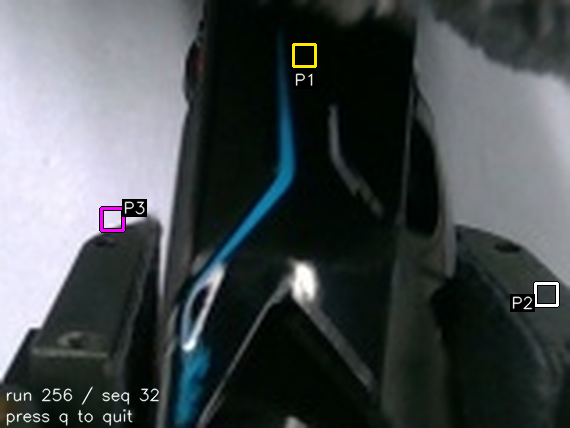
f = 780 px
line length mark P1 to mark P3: 7.2 centimetres.
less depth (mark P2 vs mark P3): Mark P2.
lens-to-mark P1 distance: 8.6 centimetres.
